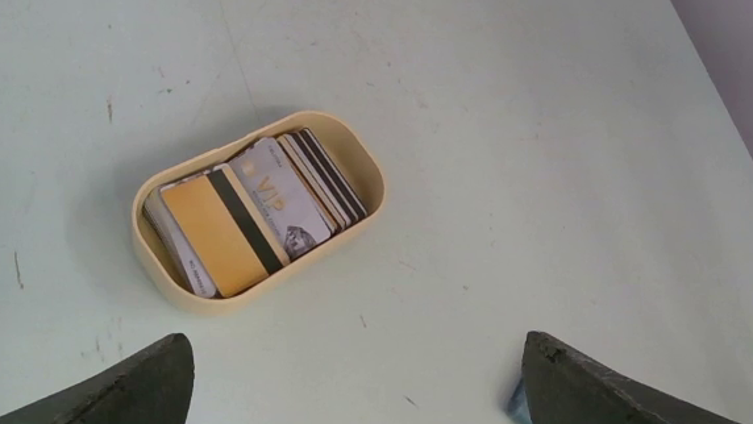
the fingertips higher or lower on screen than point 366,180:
lower
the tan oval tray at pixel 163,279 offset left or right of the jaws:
left: 12.4 centimeters
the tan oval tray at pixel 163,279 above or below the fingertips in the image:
above
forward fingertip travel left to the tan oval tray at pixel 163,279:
14.5 centimeters
